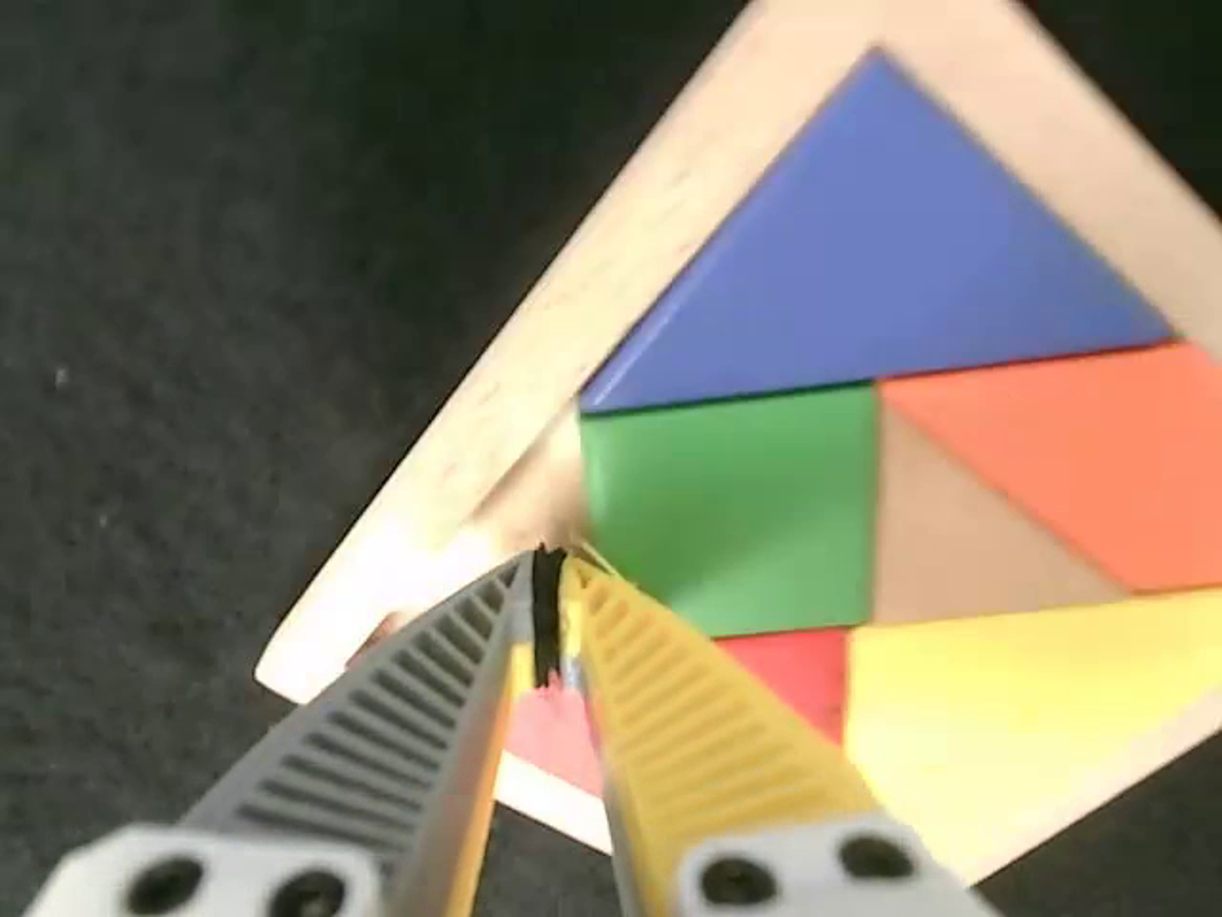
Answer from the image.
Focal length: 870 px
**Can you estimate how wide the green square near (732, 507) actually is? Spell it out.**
Four centimetres

